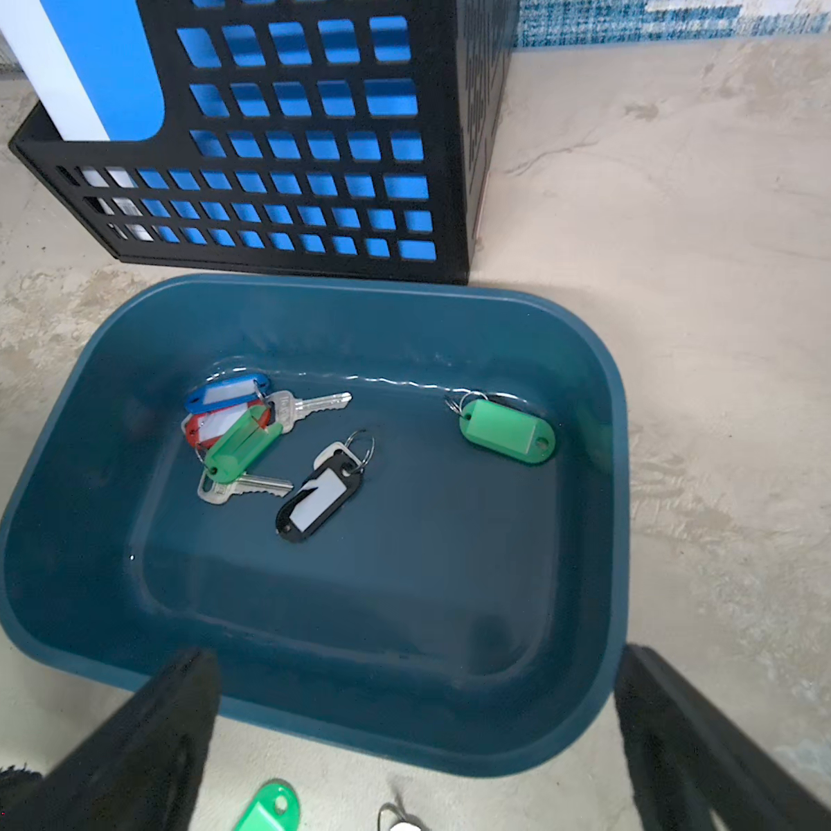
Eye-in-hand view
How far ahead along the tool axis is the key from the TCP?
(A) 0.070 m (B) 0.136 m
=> (B)
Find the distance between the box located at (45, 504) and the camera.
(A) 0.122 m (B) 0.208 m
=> (B)
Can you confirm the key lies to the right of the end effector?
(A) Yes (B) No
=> (B)
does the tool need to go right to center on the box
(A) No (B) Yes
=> (A)
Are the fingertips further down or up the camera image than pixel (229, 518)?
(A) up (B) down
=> (B)
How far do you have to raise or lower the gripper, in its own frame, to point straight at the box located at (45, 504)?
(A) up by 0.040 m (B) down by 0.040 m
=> (B)
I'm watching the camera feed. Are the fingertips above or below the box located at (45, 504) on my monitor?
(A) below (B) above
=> (A)
